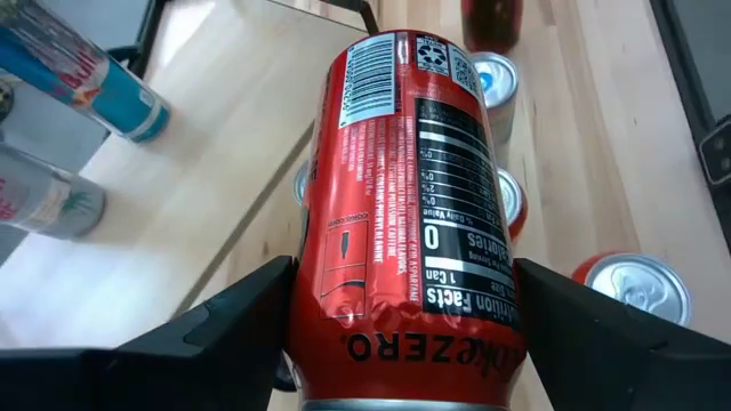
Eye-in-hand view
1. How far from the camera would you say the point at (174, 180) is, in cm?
31.7 centimetres
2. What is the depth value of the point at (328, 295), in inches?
3.2 inches
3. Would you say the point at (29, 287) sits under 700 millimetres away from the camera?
Yes
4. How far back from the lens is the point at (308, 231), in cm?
9.8 centimetres
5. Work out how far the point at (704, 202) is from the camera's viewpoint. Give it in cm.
32.9 centimetres
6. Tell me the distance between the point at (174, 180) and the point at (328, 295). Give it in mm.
287 millimetres
